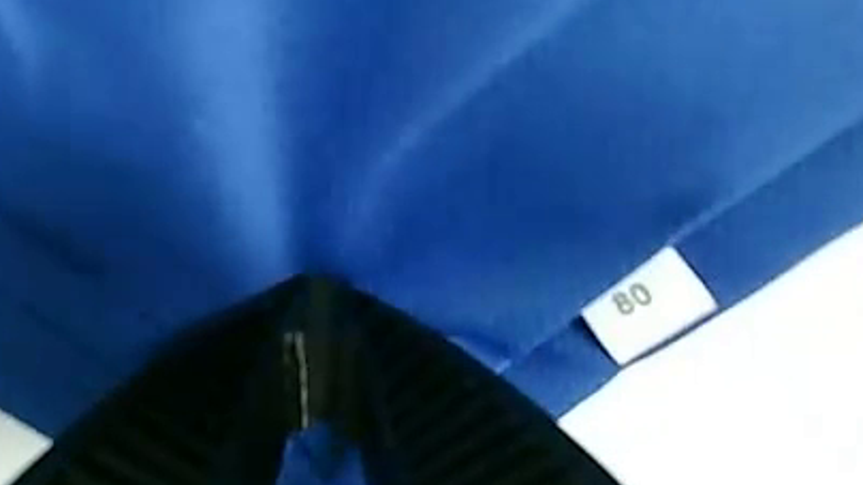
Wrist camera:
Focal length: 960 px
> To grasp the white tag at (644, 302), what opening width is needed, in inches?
0.6 in
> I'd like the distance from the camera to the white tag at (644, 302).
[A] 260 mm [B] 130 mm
[B] 130 mm
